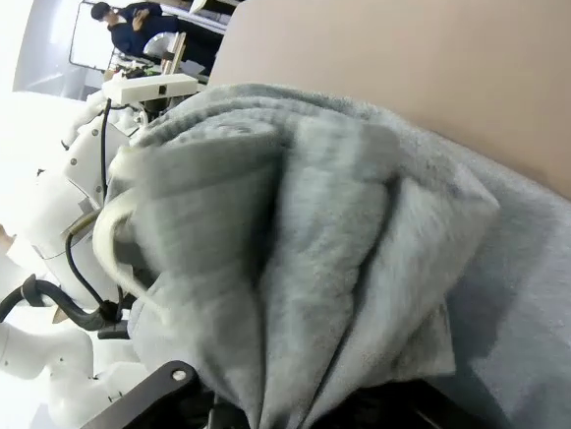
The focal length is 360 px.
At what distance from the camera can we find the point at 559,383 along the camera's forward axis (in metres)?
0.08

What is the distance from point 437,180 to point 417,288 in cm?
2.4

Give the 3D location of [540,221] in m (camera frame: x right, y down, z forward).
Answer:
(0.089, 0.002, 0.103)

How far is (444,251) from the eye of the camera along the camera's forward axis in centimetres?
7.1

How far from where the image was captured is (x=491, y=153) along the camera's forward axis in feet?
0.41

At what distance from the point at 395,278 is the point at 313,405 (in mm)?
35

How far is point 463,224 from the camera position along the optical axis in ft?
0.23

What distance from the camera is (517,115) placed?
0.12m

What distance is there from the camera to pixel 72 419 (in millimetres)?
571

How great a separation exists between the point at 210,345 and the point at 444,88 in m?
0.15

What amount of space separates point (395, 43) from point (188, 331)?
0.19 meters

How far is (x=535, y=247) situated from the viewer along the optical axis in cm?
10.3

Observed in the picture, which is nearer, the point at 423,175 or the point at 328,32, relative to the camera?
the point at 423,175

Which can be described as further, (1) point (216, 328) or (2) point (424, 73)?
(2) point (424, 73)

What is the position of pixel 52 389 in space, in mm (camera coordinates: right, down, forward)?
(-512, 383, 598)

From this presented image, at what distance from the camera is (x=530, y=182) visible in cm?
10.8

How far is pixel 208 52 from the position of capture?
3.02 m

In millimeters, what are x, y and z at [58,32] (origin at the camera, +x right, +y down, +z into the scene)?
(-3020, -2432, 3631)

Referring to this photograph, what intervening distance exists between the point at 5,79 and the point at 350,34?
4.09 m

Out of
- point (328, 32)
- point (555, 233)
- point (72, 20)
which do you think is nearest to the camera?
point (555, 233)

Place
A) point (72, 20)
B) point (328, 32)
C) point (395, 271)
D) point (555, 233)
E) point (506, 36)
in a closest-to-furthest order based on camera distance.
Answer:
point (395, 271), point (555, 233), point (506, 36), point (328, 32), point (72, 20)

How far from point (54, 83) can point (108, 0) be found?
4.882ft

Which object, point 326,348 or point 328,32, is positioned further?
point 328,32
